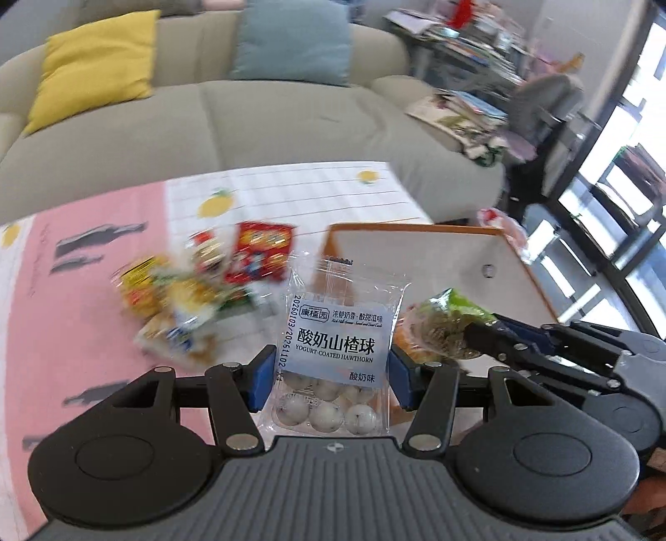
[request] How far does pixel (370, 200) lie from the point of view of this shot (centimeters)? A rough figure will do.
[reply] 60 cm
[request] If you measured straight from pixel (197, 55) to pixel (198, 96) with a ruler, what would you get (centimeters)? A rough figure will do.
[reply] 28 cm
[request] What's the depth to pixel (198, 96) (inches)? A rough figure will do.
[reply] 30 in
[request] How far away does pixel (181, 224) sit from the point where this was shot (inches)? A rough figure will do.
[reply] 17 in
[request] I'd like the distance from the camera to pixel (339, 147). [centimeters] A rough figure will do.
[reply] 71 cm
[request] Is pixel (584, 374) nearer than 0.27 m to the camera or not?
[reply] yes
